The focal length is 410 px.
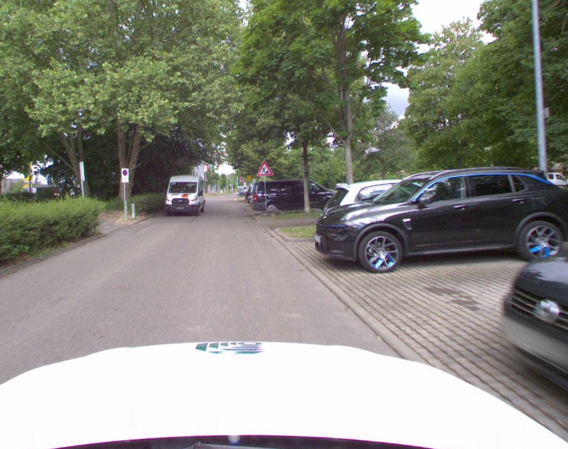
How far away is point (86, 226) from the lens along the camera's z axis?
11.5m

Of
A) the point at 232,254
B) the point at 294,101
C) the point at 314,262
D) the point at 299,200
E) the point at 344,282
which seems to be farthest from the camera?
the point at 299,200

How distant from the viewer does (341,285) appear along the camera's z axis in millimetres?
6578

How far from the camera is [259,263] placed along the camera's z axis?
845cm

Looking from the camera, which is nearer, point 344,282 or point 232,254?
point 344,282

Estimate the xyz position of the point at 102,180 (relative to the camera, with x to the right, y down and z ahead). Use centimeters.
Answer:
(-1380, -319, 2892)

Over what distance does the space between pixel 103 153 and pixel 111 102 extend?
12.3 metres

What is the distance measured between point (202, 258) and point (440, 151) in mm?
41967

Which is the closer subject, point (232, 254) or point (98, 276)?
point (98, 276)

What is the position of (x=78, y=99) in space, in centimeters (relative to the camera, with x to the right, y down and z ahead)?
(-939, -556, 1696)

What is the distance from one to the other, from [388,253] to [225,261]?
3.36 metres

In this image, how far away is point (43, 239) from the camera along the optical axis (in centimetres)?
902

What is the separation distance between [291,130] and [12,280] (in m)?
14.6

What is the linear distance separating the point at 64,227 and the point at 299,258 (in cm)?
600

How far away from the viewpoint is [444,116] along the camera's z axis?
39.0 m

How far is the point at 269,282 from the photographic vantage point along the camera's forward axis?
6.78 meters

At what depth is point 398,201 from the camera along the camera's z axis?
24.5 ft

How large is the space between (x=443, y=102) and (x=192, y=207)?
87.5 feet

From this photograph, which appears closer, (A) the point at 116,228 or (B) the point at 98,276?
(B) the point at 98,276

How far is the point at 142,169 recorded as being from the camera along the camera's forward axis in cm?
3044

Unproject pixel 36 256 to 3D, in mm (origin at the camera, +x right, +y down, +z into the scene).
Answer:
(-5533, 724, 8456)

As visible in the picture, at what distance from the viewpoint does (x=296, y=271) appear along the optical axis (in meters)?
7.59

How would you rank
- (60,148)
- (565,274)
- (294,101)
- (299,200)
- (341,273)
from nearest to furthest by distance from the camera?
(565,274) → (341,273) → (294,101) → (299,200) → (60,148)
